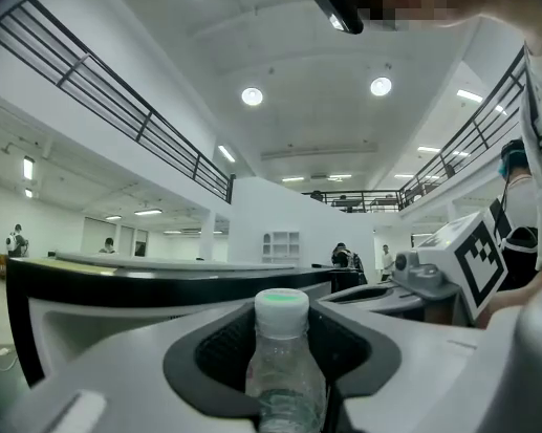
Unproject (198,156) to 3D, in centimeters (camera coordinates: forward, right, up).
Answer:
(428.0, -208.8, 173.2)

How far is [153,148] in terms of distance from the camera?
2.892 metres

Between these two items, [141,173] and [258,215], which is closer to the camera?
[141,173]

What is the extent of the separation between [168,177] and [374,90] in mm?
5480

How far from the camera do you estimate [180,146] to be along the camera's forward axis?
350.9cm

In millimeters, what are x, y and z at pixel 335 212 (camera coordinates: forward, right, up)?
(4906, 2115, 154)

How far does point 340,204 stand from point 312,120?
3.626 meters

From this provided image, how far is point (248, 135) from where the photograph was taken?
6148mm

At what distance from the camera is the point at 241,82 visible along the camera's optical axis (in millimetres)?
4002

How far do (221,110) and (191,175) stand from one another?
8.808 ft

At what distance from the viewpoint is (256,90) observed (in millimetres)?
3820

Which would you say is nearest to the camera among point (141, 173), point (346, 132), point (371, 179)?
point (141, 173)

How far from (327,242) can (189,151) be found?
4840mm

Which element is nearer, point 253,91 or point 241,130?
point 253,91

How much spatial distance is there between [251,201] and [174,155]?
9.294 ft

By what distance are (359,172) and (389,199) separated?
104.69 inches

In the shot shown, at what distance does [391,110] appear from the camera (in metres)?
4.086

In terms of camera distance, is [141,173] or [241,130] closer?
[141,173]

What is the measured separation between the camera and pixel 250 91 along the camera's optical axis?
384.2cm

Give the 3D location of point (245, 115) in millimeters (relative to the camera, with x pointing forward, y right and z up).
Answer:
(5223, -940, 3631)

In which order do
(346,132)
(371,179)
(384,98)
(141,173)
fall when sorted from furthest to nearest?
(371,179) → (346,132) → (384,98) → (141,173)

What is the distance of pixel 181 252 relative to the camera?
7.889m

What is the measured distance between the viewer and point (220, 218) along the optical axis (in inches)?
212.24
